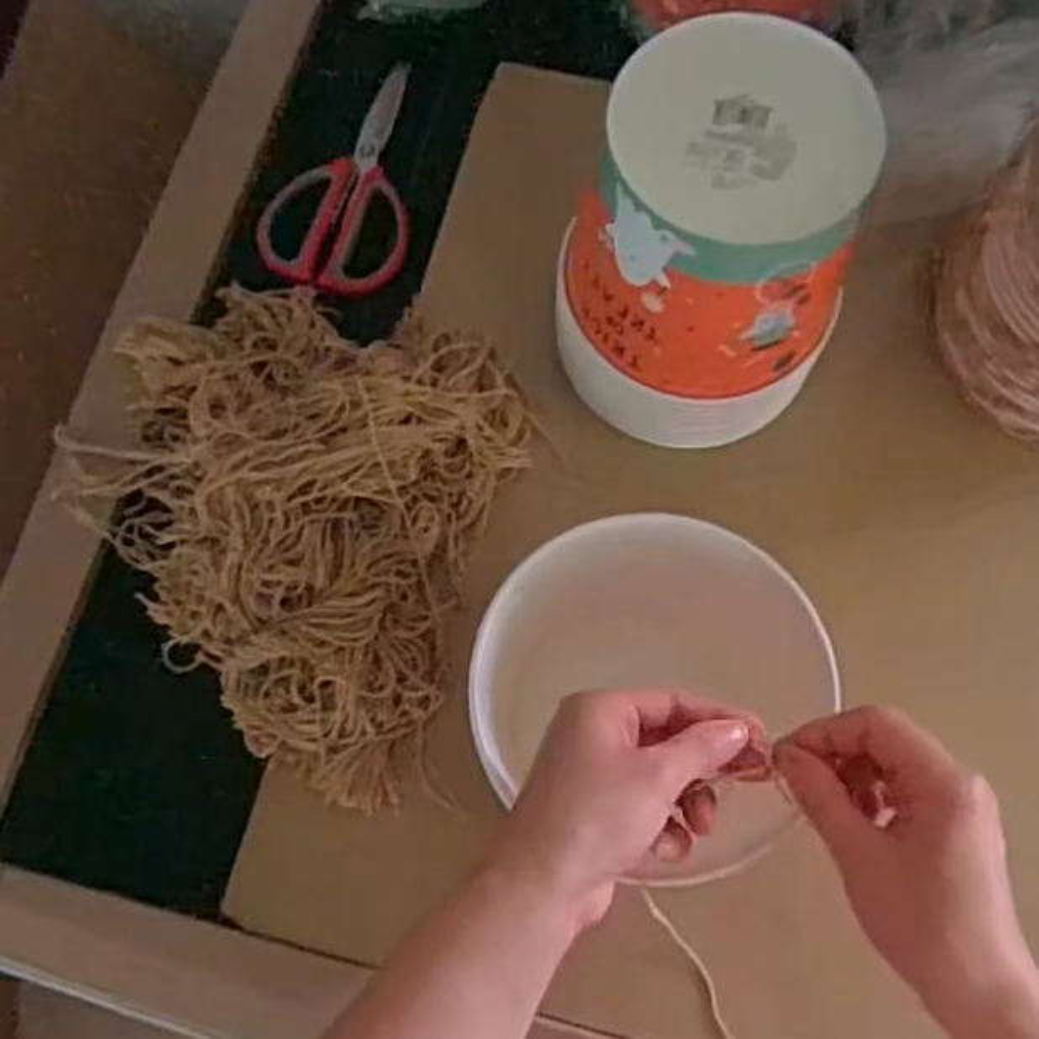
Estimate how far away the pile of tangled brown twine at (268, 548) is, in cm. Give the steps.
Endpoints: (412, 315), (255, 758)
True size ≈ 26.9 cm
Size in pixels = √((412 - 255)² + (758 - 315)²) = 470 px
Focal length ≈ 1010 px
Distance = focal length × true size / size in pixels = 1010 × 26.9 / 470 = 57.8 cm
